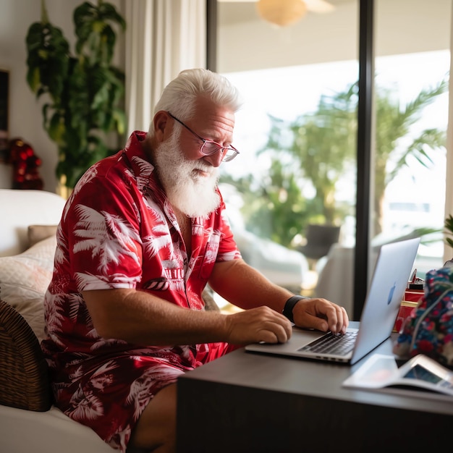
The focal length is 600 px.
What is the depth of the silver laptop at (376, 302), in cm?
121.0
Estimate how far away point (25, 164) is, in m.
3.900
